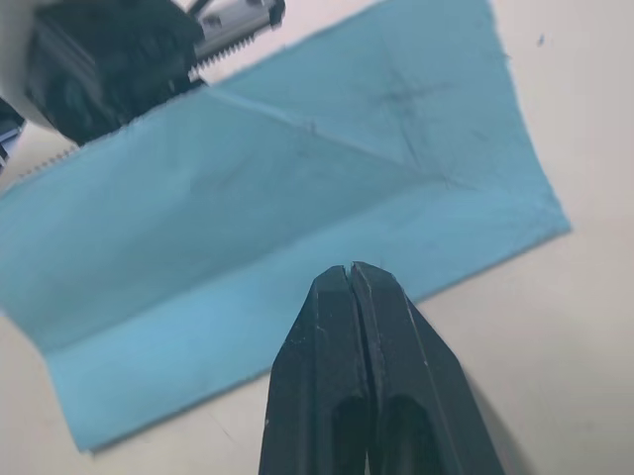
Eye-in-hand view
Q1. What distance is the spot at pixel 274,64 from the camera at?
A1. 9.7 cm

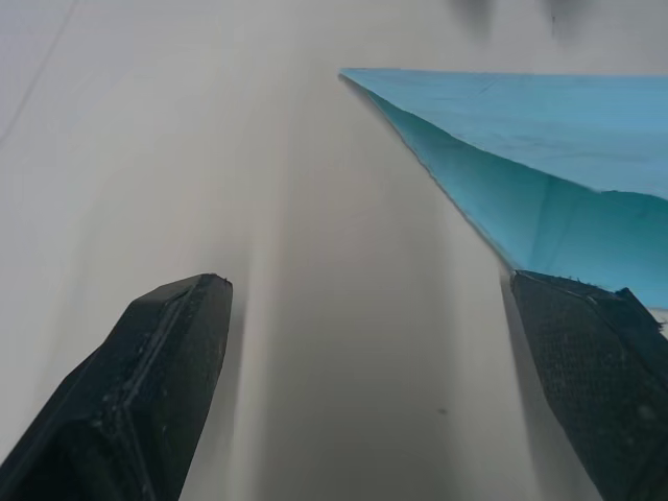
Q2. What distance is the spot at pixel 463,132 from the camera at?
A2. 12.1 cm

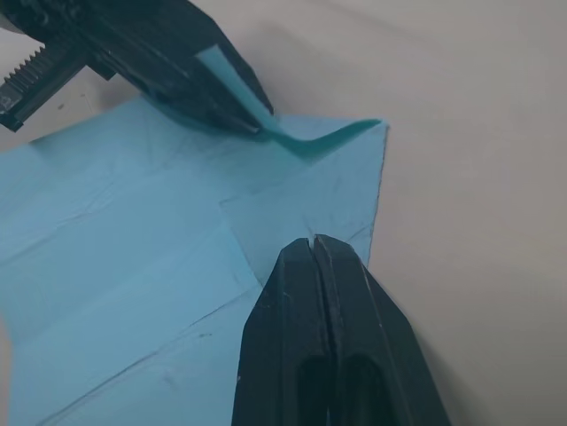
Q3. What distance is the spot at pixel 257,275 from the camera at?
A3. 10.0 cm

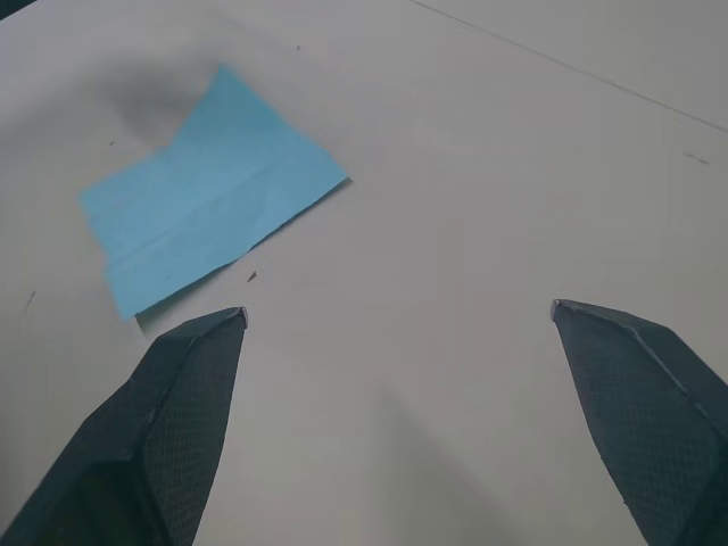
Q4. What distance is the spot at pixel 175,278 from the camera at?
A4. 24.1 cm

